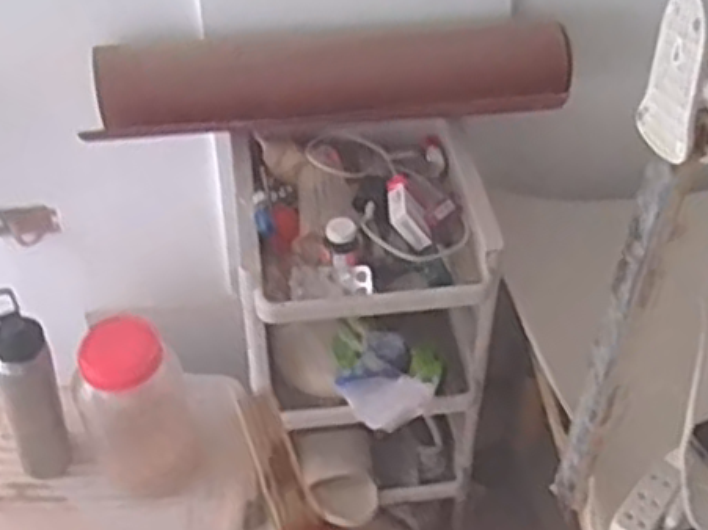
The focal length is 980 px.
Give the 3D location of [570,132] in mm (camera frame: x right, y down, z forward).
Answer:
(305, -187, 1376)

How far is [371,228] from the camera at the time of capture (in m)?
1.222

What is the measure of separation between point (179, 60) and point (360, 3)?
0.255m

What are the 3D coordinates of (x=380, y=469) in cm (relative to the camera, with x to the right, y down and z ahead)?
(4.0, 30.8, 147.4)

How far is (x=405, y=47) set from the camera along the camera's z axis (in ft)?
4.375

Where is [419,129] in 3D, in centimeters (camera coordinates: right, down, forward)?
(9.2, -19.0, 137.4)

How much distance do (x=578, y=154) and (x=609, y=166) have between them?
0.047 m

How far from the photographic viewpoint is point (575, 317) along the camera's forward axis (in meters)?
1.445

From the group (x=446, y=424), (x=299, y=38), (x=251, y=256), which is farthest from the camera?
(x=446, y=424)

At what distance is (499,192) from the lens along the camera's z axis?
1.432m

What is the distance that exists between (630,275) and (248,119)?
1.874 ft

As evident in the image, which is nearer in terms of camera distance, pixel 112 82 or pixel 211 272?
pixel 112 82

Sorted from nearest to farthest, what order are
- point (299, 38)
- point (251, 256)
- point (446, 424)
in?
point (251, 256) → point (299, 38) → point (446, 424)

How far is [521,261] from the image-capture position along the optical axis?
4.791 ft

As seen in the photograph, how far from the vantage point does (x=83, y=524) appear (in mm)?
1463

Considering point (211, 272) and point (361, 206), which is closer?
point (361, 206)

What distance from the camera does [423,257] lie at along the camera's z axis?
3.959 feet

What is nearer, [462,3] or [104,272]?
[462,3]

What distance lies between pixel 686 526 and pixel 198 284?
2.775ft

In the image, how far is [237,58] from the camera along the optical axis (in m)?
1.296

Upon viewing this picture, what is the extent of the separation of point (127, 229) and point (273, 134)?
15.79 inches

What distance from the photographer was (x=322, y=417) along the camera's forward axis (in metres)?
1.250

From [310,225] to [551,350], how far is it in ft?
1.468
